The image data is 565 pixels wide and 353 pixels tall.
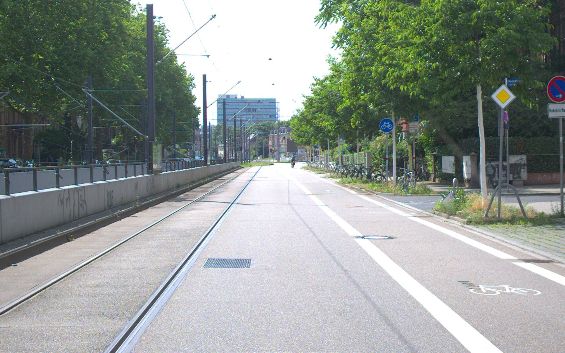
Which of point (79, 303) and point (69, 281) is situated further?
point (69, 281)

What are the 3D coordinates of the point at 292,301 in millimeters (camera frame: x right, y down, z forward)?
(123, 1349, 10633)

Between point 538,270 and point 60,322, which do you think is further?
point 538,270

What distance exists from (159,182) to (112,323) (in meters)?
26.8

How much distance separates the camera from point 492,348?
26.7ft

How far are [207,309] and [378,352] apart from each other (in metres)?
2.54

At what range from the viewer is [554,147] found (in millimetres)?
42185

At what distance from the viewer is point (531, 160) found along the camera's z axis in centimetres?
4153

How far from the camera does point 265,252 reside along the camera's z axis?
1596cm

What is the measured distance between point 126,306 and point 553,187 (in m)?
32.7

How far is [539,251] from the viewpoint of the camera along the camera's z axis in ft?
53.8

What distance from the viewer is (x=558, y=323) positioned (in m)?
9.51

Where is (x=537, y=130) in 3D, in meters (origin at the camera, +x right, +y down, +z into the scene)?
(10.91, -1.79, 42.85)

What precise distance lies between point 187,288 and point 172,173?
93.1 ft

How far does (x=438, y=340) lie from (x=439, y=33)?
627 inches

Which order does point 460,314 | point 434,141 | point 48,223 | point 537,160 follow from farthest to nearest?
point 434,141, point 537,160, point 48,223, point 460,314

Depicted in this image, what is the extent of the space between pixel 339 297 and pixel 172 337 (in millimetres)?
3014

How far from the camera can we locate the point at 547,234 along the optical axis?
63.5ft

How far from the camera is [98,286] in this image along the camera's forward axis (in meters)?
11.8

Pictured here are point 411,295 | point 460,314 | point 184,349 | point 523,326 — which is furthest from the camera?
point 411,295

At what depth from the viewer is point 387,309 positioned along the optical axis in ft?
33.4

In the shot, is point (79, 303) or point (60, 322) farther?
point (79, 303)

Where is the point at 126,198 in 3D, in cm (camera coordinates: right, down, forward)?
(-427, 70, 2802)
